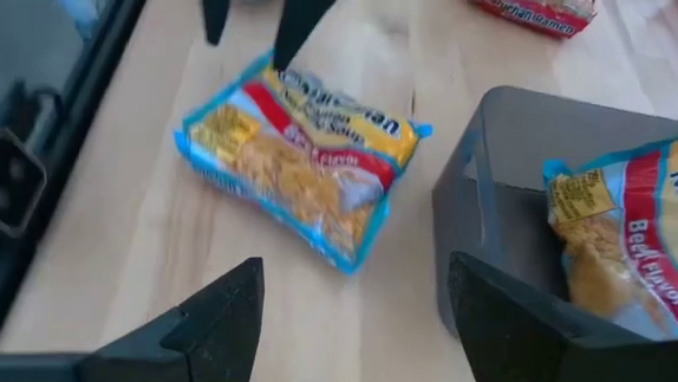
Which way must you shift to be aligned with the beef-flavour packet at [630, 225]: left or right? right
what's the forward distance to the beef-flavour packet at [630, 225] from the fingertips along the tool axis
Answer in mm. A rough figure will do. 99
